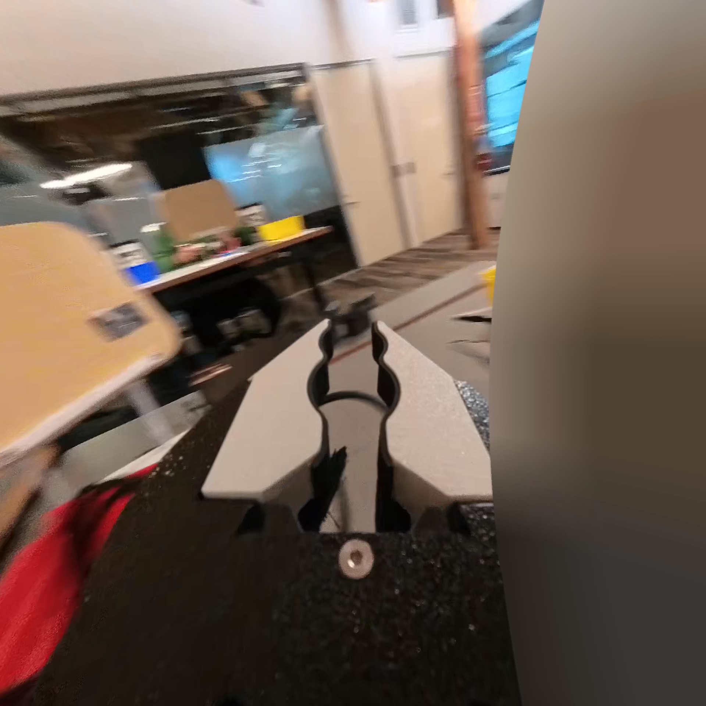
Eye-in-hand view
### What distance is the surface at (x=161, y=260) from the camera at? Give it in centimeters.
201.1

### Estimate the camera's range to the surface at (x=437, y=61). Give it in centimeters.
415.8

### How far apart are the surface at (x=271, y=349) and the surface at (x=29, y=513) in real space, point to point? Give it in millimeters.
468

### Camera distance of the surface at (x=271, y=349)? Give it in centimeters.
69.0

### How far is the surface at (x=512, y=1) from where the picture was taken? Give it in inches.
139.5

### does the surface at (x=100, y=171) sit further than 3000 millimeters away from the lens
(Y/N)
N

